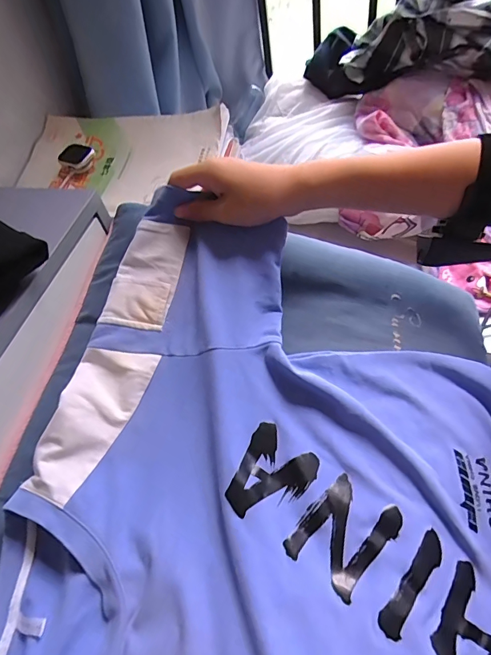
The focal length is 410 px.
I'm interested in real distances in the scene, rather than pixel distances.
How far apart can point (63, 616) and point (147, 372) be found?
0.19 meters

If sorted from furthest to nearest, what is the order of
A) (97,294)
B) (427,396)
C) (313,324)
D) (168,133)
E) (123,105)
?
1. (123,105)
2. (168,133)
3. (97,294)
4. (313,324)
5. (427,396)

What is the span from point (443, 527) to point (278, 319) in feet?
0.70

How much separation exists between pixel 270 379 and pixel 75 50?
1.975 ft

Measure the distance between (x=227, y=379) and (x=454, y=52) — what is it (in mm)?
665

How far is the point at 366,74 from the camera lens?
73.7 cm

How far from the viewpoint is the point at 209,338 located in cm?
37.5

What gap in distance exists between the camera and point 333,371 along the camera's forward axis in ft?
1.20

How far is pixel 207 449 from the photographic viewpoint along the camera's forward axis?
33.6 cm

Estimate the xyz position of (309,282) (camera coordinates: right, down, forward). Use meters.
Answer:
(0.066, -0.046, 0.422)

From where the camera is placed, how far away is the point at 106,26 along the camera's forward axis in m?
0.60

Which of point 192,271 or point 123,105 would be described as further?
point 123,105

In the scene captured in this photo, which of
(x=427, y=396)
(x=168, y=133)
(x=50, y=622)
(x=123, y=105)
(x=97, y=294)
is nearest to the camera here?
(x=50, y=622)

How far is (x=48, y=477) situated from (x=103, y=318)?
0.15 metres

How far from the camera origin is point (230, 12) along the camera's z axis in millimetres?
748

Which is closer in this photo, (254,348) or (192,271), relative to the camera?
(254,348)

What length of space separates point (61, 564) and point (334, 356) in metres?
0.28

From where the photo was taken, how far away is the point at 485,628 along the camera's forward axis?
28.8 centimetres

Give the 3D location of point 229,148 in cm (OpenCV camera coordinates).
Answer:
(-2.2, -25.2, 57.6)

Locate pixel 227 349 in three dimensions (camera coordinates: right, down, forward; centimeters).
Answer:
(-1.6, 2.0, 36.9)

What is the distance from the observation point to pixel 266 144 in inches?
30.40

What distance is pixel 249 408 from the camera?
350 millimetres
